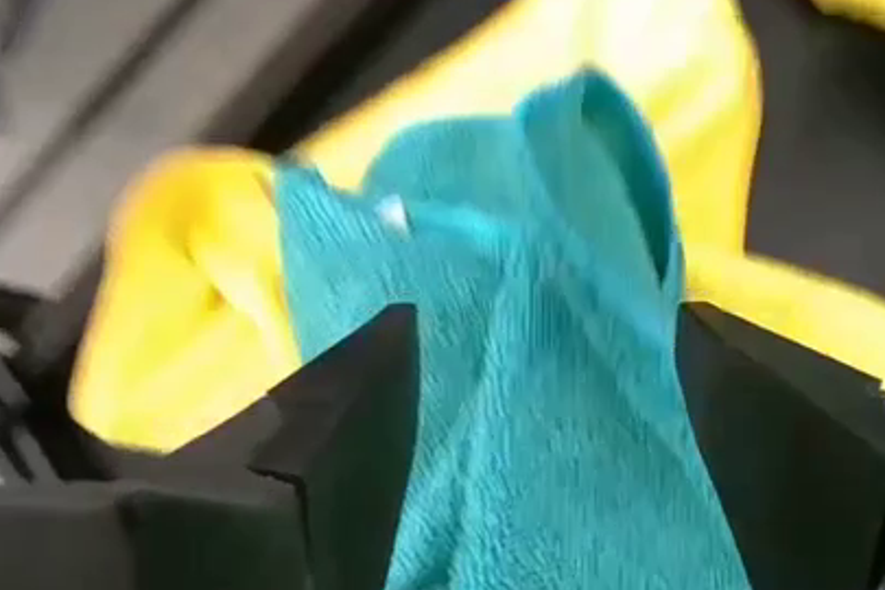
In the gripper's own coordinates, how far up or down is the yellow towel at (652, 66) from its approach axis in cm? -> Up: 2.3 centimeters
Report the distance the yellow towel at (652, 66) lies ahead of the fingertips along the gripper's heading. Use cm. -> 15.1 centimeters
I need to line up with the yellow towel at (652, 66). How far sideways in cm? -> Right: 4.8 centimeters
